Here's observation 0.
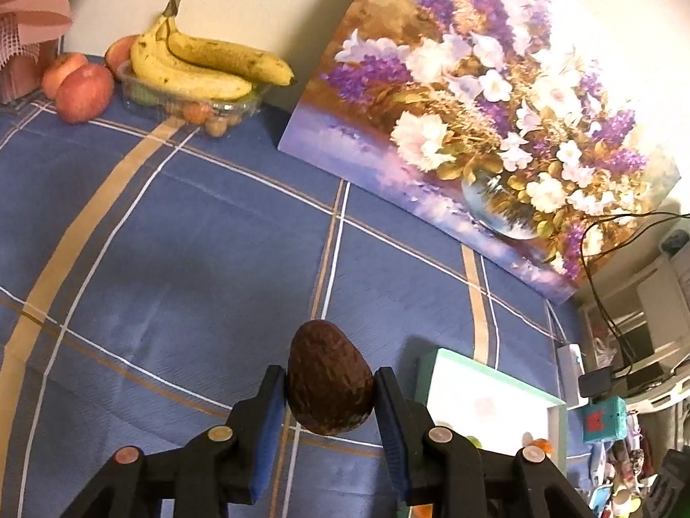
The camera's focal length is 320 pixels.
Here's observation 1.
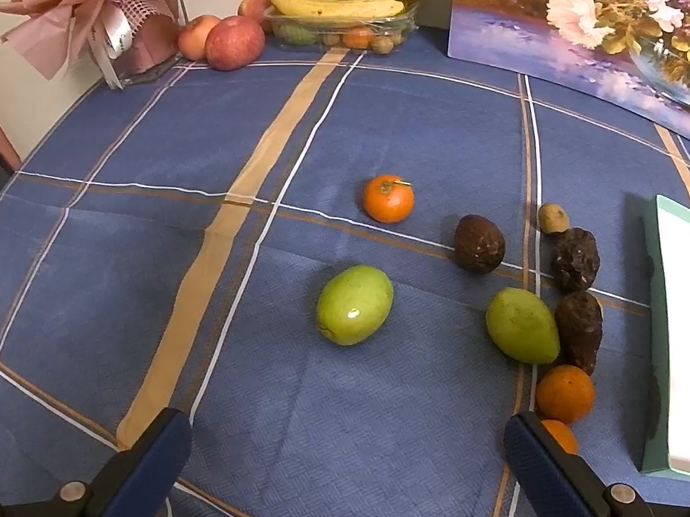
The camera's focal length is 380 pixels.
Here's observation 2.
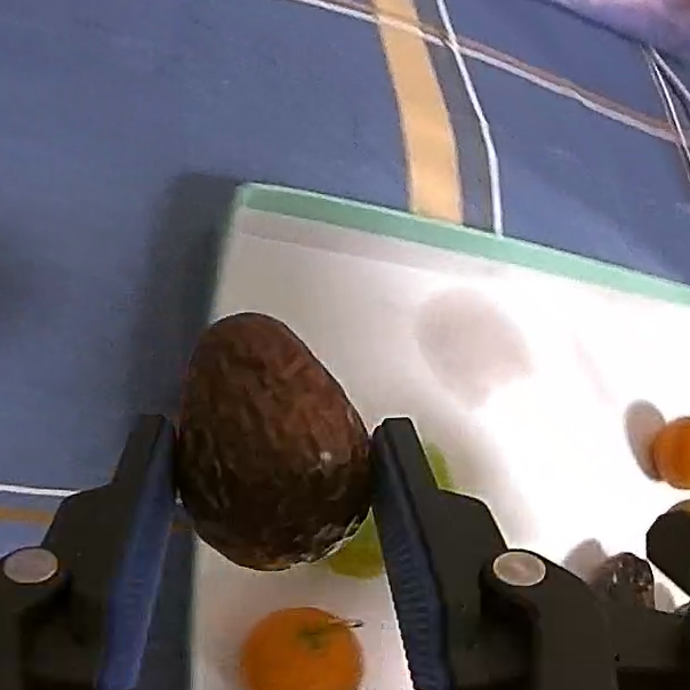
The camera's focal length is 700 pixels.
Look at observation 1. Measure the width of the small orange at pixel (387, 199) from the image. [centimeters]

3.6 cm

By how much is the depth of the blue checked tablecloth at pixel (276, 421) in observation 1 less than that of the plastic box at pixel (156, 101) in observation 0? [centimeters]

7.9 cm

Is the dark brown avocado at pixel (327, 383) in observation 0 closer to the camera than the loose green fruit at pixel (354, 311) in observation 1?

yes

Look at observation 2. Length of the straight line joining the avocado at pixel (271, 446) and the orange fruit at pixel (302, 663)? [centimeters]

10.1 cm

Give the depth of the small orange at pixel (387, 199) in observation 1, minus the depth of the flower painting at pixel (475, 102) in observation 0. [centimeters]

-3.9 cm

